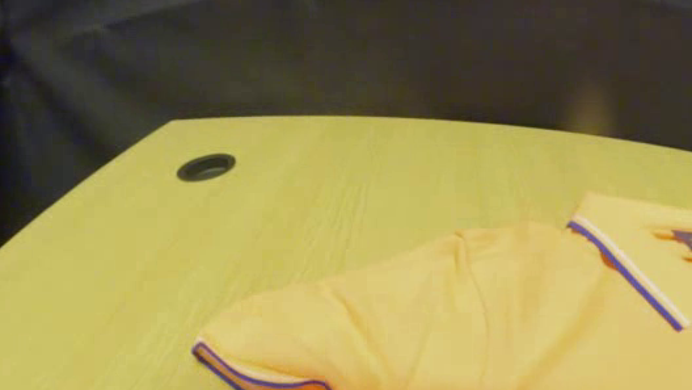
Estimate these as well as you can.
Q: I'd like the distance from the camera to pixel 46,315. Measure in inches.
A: 8.3 in or so.
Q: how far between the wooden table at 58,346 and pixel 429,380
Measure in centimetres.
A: roughly 20.9 cm
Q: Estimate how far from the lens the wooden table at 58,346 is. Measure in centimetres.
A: 18.9 cm, roughly.
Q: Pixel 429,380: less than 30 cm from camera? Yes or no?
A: yes
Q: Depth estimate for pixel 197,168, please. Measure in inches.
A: I'd estimate 15.4 in.
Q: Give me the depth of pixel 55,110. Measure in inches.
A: Pixel 55,110 sits about 25.3 in away.
